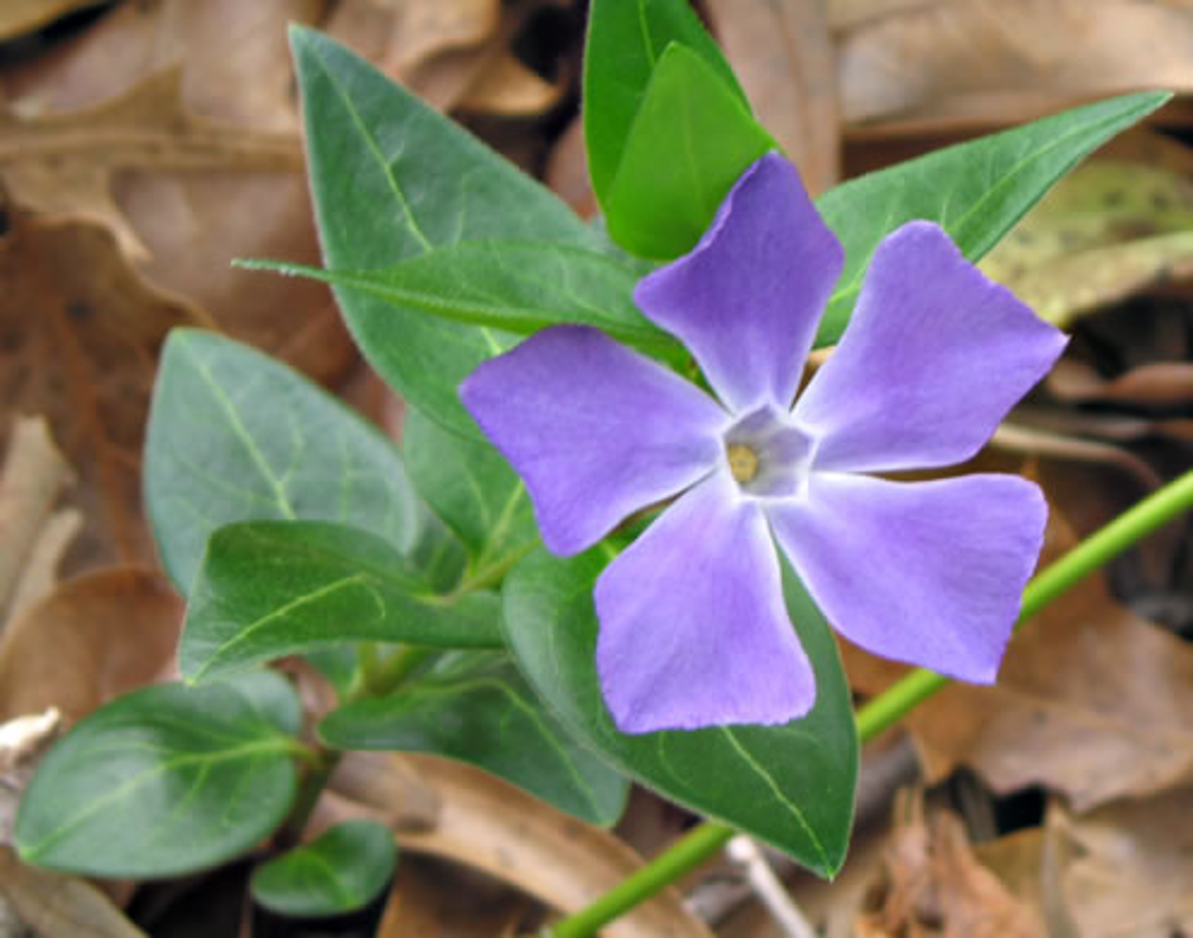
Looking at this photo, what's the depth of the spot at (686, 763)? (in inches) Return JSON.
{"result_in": 5.4}

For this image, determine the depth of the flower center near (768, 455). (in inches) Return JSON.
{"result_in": 5.6}

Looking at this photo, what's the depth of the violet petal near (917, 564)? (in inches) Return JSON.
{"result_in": 5.2}

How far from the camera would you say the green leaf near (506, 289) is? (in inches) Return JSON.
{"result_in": 5.2}

